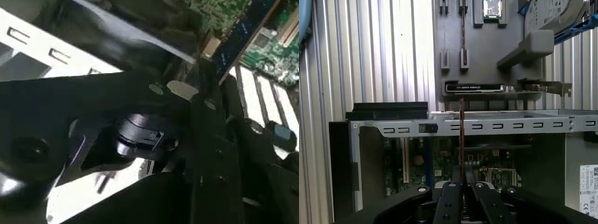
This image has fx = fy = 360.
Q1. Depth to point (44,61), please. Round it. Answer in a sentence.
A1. Point (44,61) is at a depth of 20 cm.

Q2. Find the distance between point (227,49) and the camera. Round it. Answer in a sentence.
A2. By my estimate, point (227,49) is 15 cm from the camera.

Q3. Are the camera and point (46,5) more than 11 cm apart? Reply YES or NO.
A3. YES

